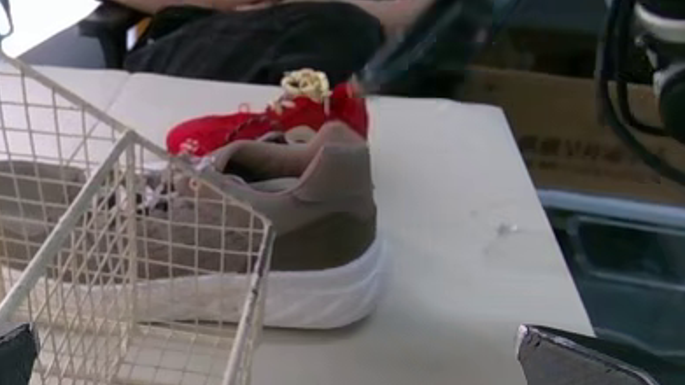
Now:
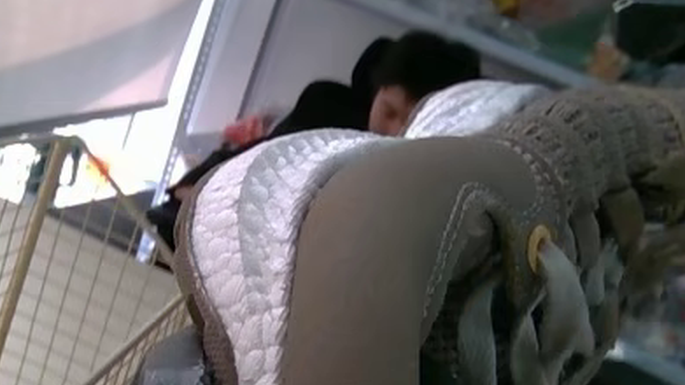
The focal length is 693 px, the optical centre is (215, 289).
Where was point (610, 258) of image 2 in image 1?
moved
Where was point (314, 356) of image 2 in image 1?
moved
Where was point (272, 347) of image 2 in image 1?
moved
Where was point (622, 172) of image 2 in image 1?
moved
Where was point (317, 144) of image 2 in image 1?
moved
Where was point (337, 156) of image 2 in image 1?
moved
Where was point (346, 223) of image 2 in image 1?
moved
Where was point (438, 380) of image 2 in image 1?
on the gripper
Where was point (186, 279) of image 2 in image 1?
moved
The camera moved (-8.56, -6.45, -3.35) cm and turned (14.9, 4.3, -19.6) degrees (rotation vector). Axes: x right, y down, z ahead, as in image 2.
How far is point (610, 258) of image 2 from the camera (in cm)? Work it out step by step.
Match in image 1: it moved, so can't triangulate
Depth by eye ≈ 12.7 cm
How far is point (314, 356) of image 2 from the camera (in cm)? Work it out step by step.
Match in image 1: it moved, so can't triangulate
Depth by eye ≈ 6.7 cm
